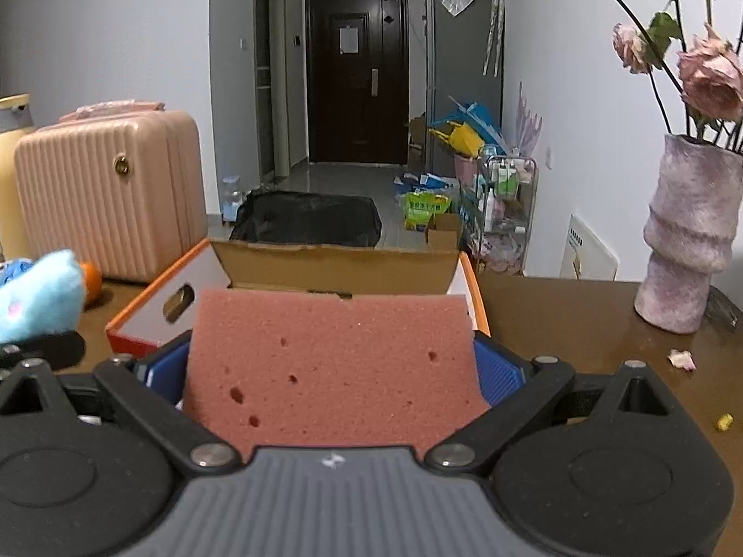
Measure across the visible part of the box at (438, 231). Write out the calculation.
Physical size ≈ 19.6 cm
Endpoints: (425, 231), (461, 231)
Size in the image = 461 - 425 = 36 px
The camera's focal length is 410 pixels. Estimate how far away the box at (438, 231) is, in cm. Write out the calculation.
Distance = focal length · physical size / size in the image = 410 · 19.6 / 36 = 223.2 cm
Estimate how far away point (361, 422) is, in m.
0.108
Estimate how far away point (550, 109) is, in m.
1.593
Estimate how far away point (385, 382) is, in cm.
11.6
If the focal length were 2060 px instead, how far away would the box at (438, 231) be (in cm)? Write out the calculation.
Distance = focal length · physical size / size in the image = 2060 · 19.6 / 36 = 1121.6 cm
